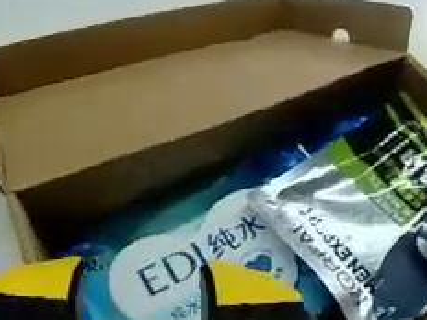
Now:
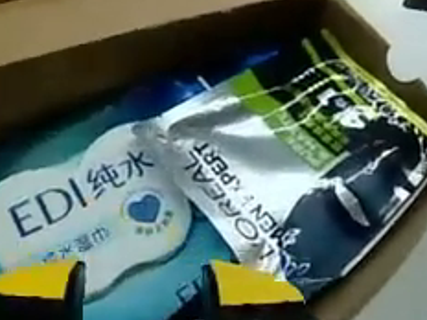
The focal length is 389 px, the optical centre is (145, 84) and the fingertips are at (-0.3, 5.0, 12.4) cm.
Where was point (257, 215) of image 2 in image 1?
[354, 268]
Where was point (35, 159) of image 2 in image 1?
[158, 224]
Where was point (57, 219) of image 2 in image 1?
[183, 279]
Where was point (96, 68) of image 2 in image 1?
[212, 142]
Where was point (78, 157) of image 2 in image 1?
[197, 222]
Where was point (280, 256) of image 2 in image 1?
[372, 301]
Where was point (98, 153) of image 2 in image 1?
[216, 218]
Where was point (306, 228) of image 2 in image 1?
[393, 277]
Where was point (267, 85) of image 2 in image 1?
[358, 151]
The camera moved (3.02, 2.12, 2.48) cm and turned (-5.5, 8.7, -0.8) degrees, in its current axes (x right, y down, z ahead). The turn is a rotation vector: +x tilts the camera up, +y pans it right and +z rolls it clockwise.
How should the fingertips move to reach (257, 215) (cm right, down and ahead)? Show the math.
Same point in image 1: (354, 268)
Lens distortion: too large to triangulate
Depth: about 16.0 cm
Right of the camera: about 4.9 cm
Down from the camera: about 5.8 cm
Offset = (right, down, depth) - fingertips = (4.9, 5.8, 16.0) - (-0.3, 5.0, 12.4) = (5.2, 0.8, 3.6) cm
Between the fingers? no
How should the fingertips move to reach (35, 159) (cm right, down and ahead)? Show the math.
Same point in image 1: (158, 224)
Lens distortion: too large to triangulate
Depth: about 19.1 cm
Right of the camera: about -5.6 cm
Down from the camera: about 3.8 cm
Offset = (right, down, depth) - fingertips = (-5.6, 3.8, 19.1) - (-0.3, 5.0, 12.4) = (-5.3, -1.2, 6.7) cm
Between the fingers? no
